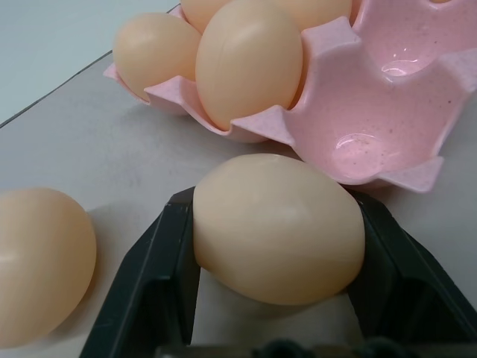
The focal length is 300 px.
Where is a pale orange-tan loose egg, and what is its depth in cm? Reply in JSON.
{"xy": [279, 227], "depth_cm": 6.4}
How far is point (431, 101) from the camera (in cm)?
8.6
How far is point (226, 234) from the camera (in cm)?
6.7
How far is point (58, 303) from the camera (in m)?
0.08
